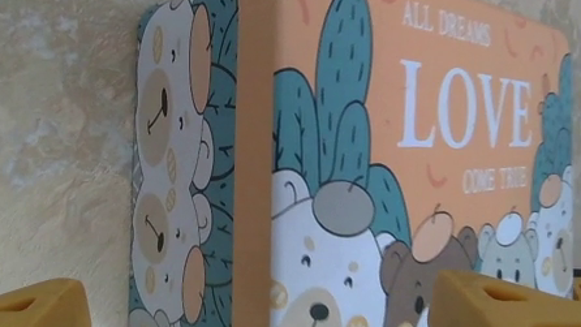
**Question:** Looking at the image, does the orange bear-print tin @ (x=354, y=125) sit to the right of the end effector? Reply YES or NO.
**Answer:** YES

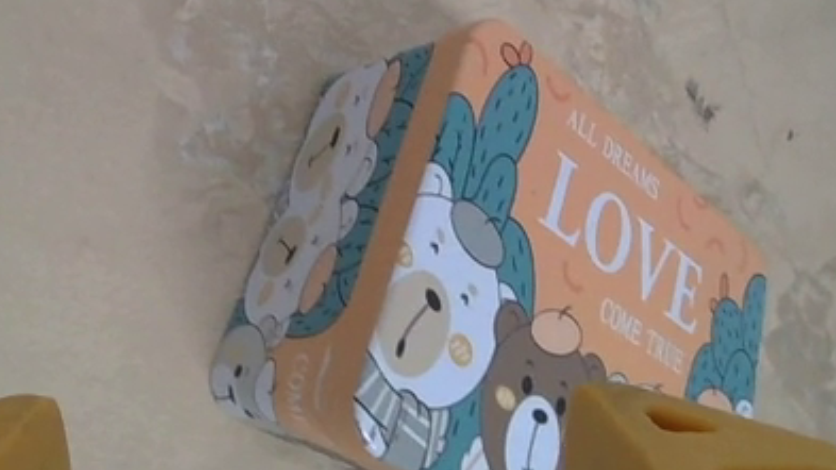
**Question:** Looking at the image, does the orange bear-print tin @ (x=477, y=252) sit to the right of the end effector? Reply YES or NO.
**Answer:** YES

